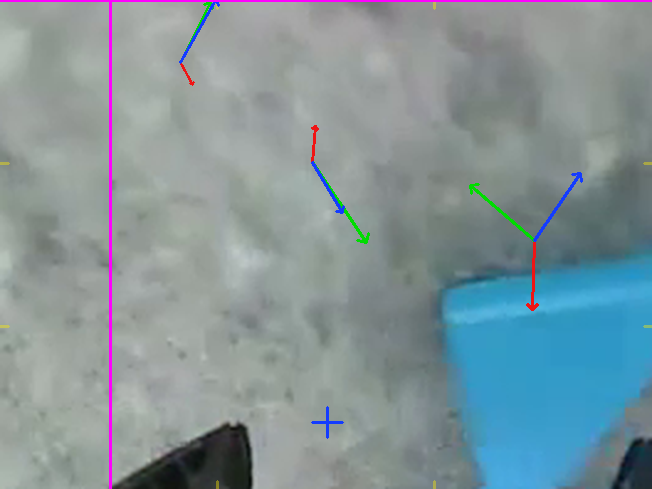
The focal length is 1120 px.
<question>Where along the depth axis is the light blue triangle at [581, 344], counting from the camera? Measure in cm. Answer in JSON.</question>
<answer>{"answer_cm": 12.8}</answer>
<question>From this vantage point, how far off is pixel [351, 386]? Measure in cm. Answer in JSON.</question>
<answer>{"answer_cm": 14.4}</answer>
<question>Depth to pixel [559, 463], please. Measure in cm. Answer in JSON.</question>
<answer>{"answer_cm": 13.7}</answer>
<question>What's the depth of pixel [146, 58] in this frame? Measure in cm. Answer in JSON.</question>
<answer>{"answer_cm": 12.7}</answer>
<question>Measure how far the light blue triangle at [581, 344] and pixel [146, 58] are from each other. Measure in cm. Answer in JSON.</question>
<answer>{"answer_cm": 5.9}</answer>
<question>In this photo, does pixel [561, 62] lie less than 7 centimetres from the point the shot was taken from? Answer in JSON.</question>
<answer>{"answer": false}</answer>
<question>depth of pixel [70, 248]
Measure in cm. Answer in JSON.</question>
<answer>{"answer_cm": 13.6}</answer>
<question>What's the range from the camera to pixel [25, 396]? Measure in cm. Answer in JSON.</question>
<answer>{"answer_cm": 14.5}</answer>
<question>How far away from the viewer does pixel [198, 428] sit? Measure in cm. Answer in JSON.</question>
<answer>{"answer_cm": 14.6}</answer>
